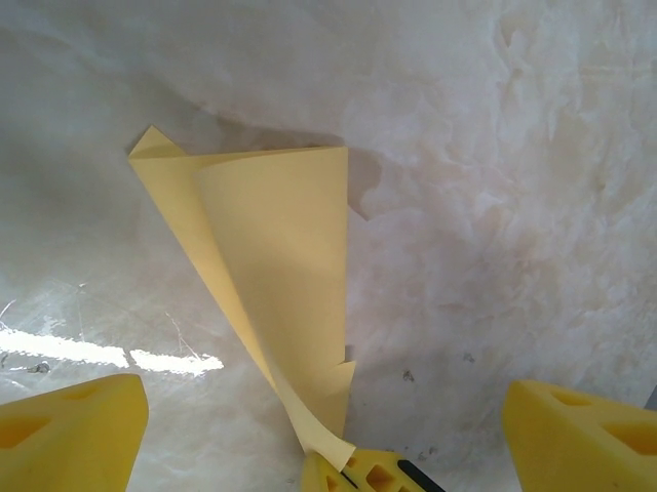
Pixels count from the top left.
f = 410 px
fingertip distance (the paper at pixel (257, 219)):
0.077 m
